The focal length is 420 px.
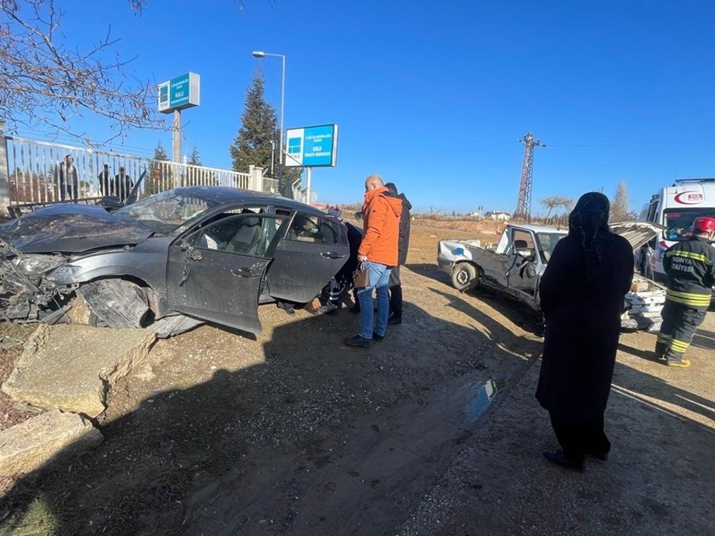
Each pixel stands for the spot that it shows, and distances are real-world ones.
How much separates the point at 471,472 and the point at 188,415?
209 cm

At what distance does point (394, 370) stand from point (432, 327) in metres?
1.55

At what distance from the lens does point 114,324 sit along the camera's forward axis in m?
3.79

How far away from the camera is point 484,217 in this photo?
4828 cm

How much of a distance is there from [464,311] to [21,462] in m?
5.89

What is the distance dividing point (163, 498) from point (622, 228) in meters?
6.81

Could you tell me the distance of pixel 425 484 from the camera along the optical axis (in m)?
2.74

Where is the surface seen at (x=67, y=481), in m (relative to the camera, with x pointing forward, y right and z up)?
(2.52, -1.67, -1.23)

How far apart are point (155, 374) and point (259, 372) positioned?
2.83ft

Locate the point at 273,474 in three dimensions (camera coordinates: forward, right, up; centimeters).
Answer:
(277, -54, -135)

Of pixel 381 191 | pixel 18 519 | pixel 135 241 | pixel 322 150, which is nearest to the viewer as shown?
pixel 18 519

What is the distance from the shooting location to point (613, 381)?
4521 millimetres

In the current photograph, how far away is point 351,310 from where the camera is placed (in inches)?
229

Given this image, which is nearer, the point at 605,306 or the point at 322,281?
the point at 605,306

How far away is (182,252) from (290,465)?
224cm

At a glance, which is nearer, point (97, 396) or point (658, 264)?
point (97, 396)

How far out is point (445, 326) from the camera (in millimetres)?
6032

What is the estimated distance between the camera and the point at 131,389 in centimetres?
341

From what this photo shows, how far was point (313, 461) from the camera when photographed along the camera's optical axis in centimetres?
294

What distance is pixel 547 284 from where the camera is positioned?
8.70 ft

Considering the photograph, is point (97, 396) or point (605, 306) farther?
point (97, 396)

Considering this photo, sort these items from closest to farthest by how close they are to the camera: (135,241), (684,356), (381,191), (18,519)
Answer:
1. (18,519)
2. (135,241)
3. (381,191)
4. (684,356)

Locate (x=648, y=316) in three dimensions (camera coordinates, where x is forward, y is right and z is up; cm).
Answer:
(604, 435, -72)
